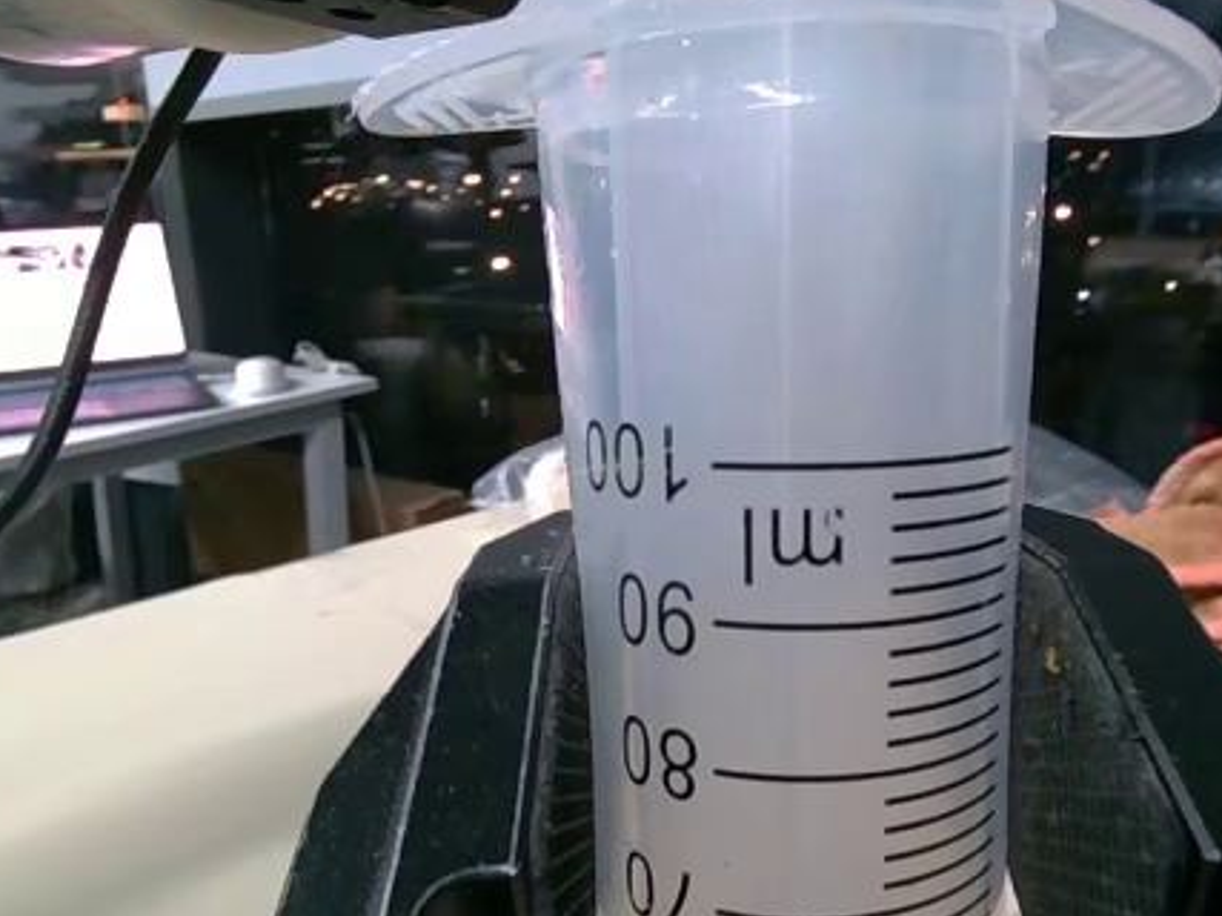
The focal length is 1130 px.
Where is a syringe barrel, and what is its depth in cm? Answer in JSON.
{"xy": [791, 173], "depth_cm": 6.8}
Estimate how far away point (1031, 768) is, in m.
0.08
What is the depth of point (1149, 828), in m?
0.06
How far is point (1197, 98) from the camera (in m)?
0.08
